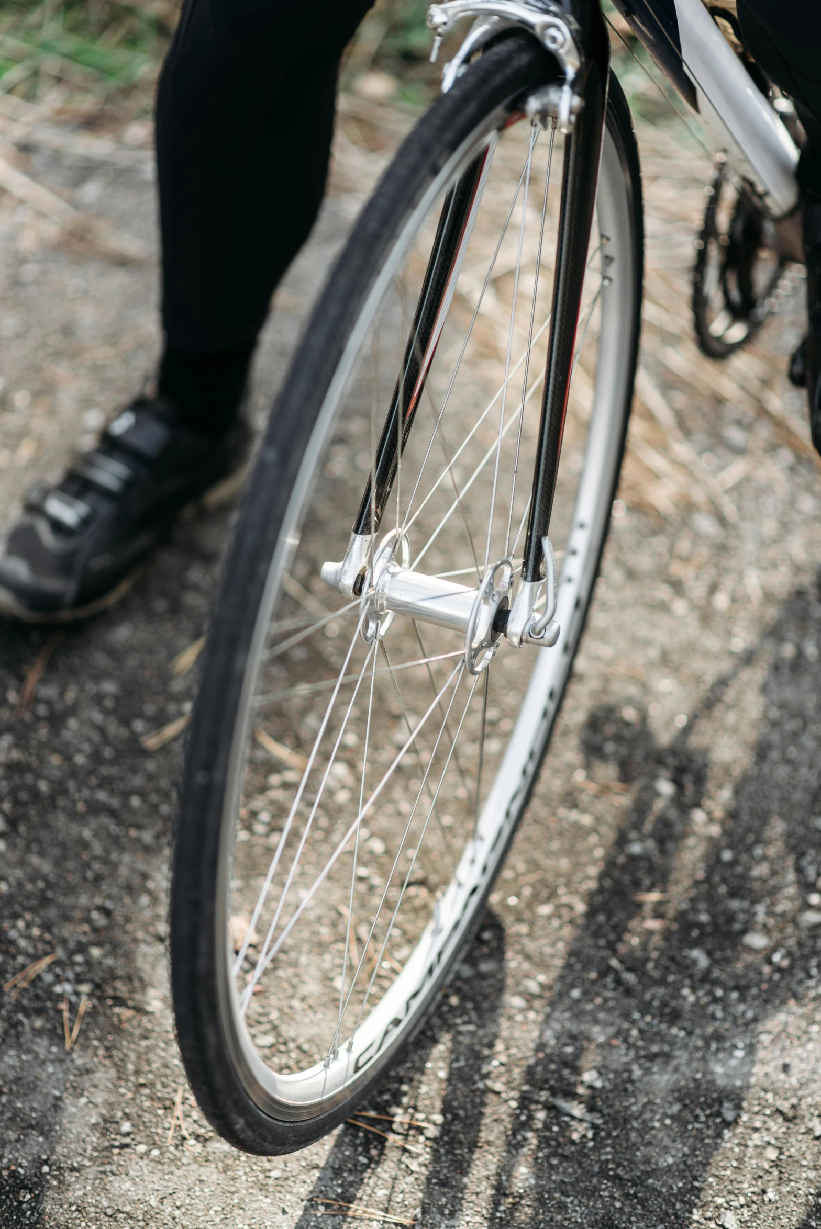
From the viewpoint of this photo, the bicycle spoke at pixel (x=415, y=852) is 93.4 centimeters away.
